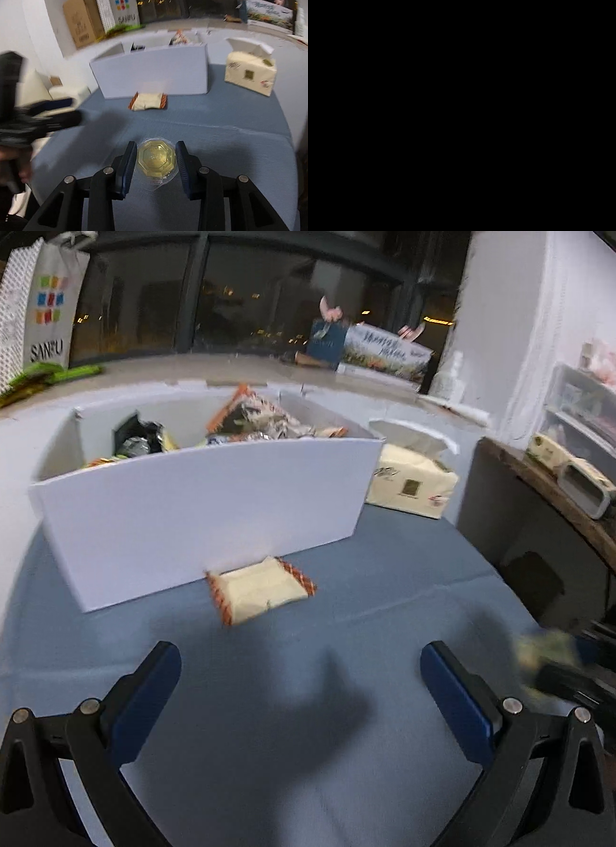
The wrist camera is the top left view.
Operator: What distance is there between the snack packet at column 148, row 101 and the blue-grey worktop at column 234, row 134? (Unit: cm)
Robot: 19 cm
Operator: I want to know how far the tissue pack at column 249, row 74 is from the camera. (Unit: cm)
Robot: 25 cm
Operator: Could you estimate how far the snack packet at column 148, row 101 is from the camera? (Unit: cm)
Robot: 30 cm
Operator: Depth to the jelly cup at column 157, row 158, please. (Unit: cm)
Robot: 11 cm
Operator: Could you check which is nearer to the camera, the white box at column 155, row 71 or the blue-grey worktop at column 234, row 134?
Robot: The blue-grey worktop
